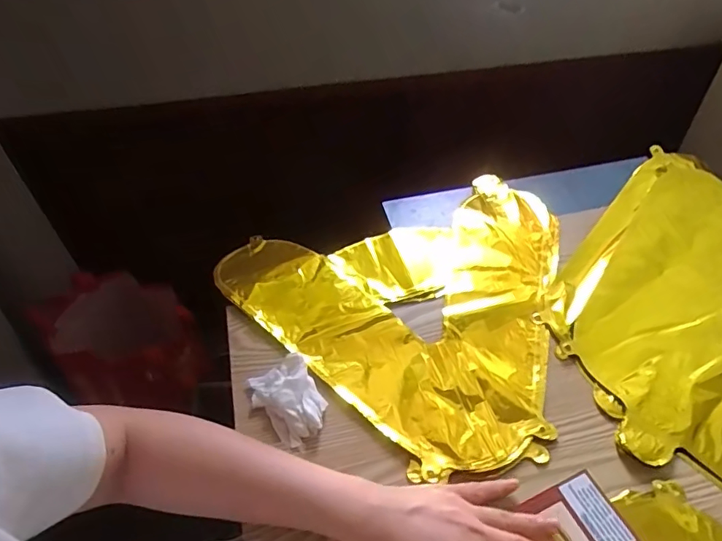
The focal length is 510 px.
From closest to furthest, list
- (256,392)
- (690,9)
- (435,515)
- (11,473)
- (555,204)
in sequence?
(11,473) → (435,515) → (256,392) → (555,204) → (690,9)

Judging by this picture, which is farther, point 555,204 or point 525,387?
point 555,204

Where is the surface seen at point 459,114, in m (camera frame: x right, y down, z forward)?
(0.212, -0.335, 1.099)

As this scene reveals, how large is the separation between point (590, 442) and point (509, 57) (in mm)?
944

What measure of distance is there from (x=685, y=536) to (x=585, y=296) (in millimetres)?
238

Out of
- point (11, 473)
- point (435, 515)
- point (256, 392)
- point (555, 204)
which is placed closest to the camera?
point (11, 473)

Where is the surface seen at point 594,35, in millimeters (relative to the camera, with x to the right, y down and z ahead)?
(493, -496, 1078)

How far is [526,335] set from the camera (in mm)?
522

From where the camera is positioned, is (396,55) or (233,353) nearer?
(233,353)

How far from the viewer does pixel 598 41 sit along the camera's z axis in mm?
1089

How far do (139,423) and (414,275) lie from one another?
32.5 cm

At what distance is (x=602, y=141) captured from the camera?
1261mm

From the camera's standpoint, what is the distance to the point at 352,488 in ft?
1.24

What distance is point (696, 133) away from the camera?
1.03 metres

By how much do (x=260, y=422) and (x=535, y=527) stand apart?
0.24 m

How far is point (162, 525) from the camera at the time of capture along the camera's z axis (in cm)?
68.3

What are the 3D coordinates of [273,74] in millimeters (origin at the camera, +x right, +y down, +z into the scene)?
(-184, -413, 1076)

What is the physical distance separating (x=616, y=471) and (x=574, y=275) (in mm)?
216

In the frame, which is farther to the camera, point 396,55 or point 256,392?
point 396,55

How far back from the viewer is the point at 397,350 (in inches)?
20.06

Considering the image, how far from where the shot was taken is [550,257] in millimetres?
591

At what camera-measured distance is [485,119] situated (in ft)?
3.73

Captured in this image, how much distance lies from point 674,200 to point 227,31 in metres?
0.69
